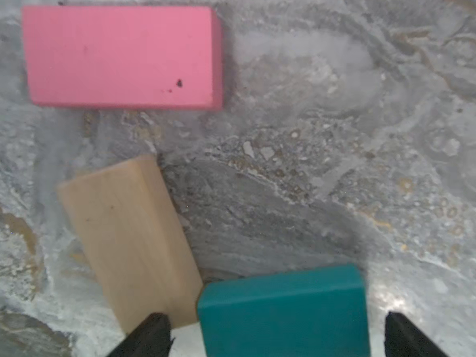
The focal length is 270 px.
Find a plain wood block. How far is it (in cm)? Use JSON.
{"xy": [117, 201], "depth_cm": 9.2}
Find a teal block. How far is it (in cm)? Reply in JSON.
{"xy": [281, 321], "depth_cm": 9.8}
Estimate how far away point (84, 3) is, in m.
0.098
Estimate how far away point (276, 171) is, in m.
0.104
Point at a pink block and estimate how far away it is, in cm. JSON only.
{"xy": [106, 56], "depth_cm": 8.7}
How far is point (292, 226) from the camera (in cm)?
10.8
